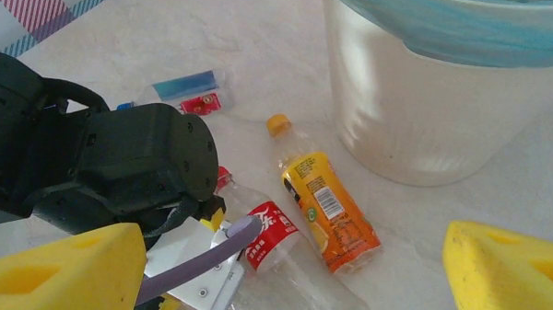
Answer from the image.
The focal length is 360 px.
Seen from the camera, to align the gripper with the orange-labelled bottle @ <328, 209>, should I move the orange-labelled bottle @ <328, 209> right or left?
left
With the gripper at the image centre, which of its sides is more likely to bump the bin @ <429, 95>, right or left?
right
